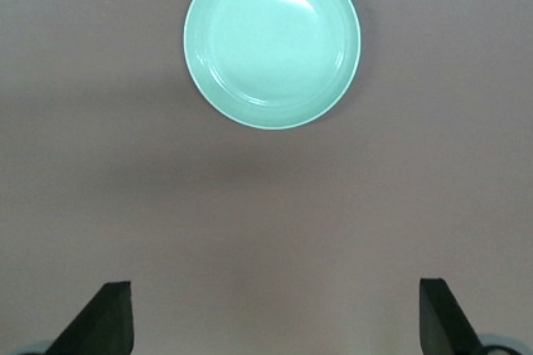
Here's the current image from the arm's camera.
EE-frame delta to the green plate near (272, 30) (mm; count right and down and forward as positive): -25, -106, +413
